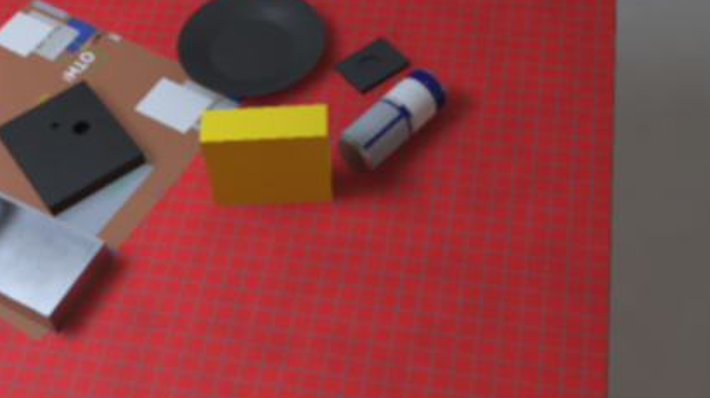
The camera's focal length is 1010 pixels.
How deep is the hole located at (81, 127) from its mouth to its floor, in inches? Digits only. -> 0.7
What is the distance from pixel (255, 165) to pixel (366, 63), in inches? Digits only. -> 9.5
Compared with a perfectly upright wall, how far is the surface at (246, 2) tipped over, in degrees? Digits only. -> 64
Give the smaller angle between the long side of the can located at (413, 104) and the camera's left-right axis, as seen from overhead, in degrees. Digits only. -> 47
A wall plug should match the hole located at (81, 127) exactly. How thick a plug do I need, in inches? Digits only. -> 0.8
